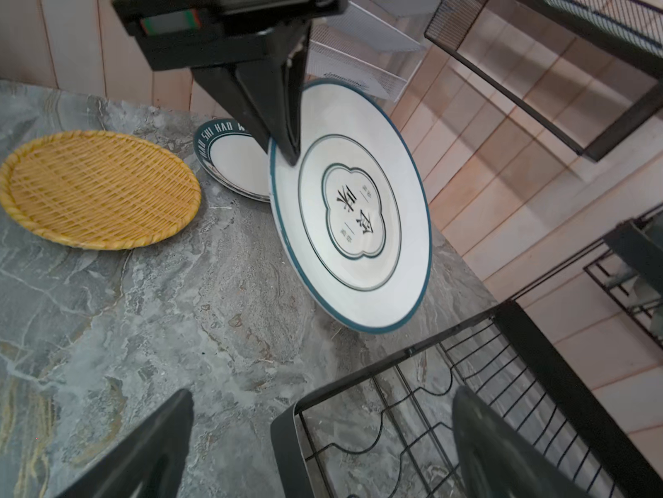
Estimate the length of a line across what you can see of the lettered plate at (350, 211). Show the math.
True size ≈ 19.9 cm
Edges: (314, 80), (384, 331)
Apparent size = √((384 - 314)² + (331 - 80)²) = 261 px
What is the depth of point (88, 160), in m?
0.327
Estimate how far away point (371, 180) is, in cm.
27.9
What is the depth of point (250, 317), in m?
0.304
